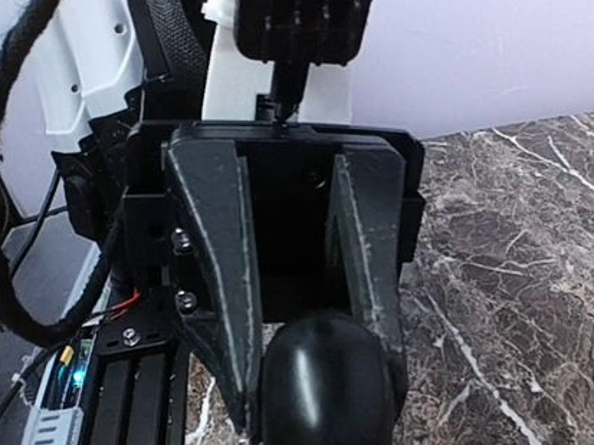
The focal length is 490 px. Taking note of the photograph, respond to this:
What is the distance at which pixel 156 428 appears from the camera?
0.291 metres

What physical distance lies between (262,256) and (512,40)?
0.557 meters

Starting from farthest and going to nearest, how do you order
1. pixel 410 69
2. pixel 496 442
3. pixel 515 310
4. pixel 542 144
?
pixel 410 69, pixel 542 144, pixel 515 310, pixel 496 442

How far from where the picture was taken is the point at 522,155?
49.7 cm

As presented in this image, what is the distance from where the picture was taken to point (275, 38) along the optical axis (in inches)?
5.07

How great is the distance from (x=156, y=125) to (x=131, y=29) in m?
0.128

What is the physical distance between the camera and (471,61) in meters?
0.579

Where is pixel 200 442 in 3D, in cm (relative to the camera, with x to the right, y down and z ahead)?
(-6.0, 13.4, 27.7)

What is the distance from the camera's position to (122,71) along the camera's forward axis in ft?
0.817

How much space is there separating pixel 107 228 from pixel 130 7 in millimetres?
181

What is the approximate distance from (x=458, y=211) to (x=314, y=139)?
315 mm

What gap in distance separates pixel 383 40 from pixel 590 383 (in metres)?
0.445

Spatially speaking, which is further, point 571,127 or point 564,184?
point 571,127

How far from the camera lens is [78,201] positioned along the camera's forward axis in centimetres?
33.9

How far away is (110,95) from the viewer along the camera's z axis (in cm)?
25.6

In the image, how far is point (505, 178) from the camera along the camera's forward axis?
46.3cm

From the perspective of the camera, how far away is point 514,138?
1.758 ft

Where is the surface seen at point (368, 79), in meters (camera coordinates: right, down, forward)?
(0.086, -0.175, 0.580)

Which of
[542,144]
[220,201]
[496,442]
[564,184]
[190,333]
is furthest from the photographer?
[542,144]

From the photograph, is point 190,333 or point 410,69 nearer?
point 190,333

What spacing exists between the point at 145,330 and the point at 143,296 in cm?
3.9

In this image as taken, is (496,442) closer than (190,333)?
No

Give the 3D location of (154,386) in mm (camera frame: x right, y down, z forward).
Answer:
(-101, 114, 323)
